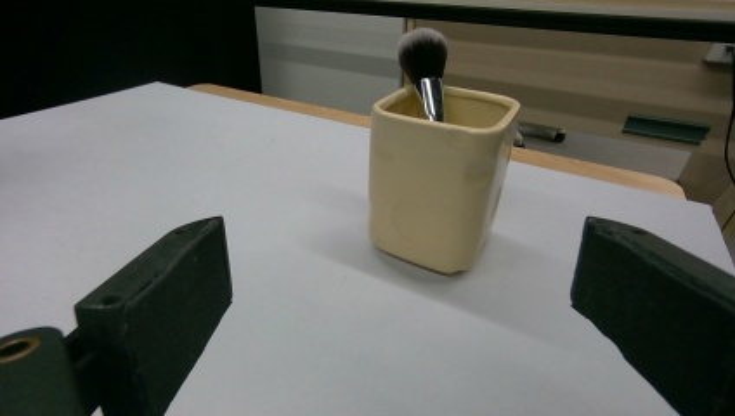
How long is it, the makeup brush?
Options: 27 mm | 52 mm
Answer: 52 mm
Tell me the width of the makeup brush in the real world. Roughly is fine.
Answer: 25 mm
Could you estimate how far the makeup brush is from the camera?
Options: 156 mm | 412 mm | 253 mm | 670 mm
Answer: 253 mm
